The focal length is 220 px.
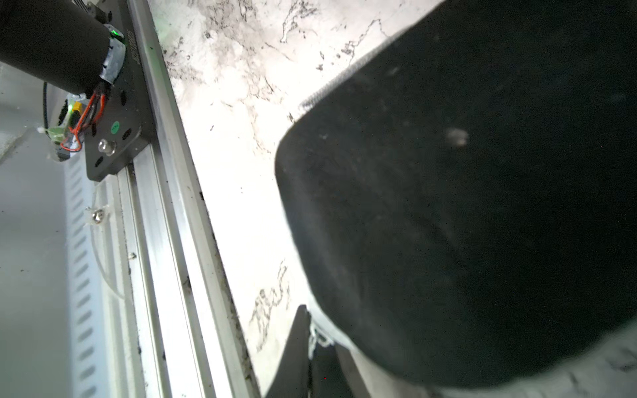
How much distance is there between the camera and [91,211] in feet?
0.607

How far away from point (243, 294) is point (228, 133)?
0.095 metres

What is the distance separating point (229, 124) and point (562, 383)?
183 mm

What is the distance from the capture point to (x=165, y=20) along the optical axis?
20.9 cm

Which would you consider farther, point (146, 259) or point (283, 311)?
point (146, 259)

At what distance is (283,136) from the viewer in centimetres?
13.0

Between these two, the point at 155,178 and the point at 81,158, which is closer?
the point at 155,178

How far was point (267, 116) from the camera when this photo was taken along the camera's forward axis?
0.139 metres

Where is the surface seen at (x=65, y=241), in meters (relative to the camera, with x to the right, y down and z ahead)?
(-0.217, 0.041, 0.197)

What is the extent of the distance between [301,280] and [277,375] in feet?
0.159

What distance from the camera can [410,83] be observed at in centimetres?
9.5

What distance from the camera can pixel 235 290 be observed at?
12.4 cm

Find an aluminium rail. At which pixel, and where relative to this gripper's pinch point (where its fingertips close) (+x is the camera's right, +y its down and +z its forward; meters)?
(165,207), offset (-0.103, -0.041, 0.064)

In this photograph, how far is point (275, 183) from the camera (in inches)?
4.99

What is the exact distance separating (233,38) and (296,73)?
7.0 cm

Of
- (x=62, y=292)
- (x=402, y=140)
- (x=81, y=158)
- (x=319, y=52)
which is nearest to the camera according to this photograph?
(x=402, y=140)

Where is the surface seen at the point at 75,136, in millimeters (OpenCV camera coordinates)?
(-222, -49, 210)

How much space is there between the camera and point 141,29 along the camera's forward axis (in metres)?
0.208
